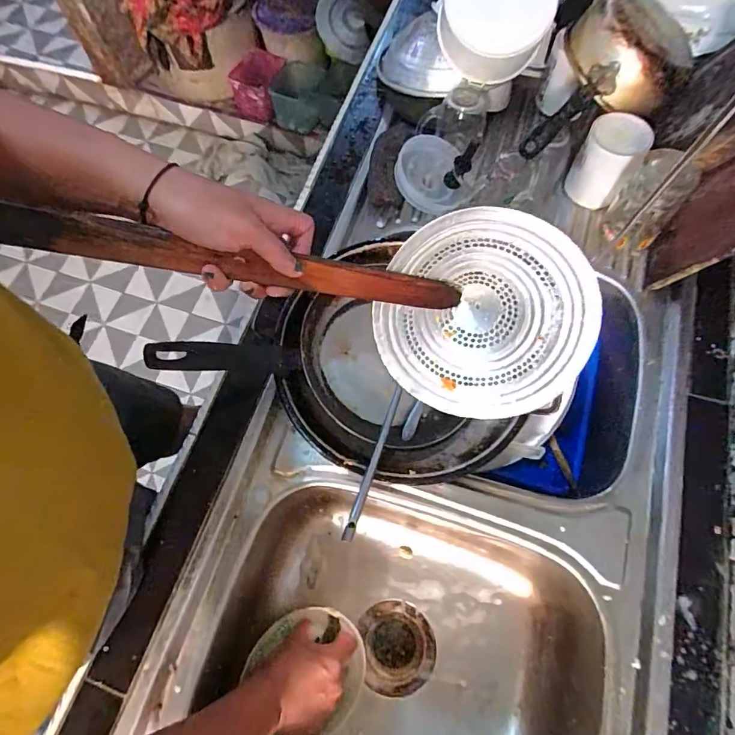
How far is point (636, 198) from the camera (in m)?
0.546
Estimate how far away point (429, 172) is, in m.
0.653
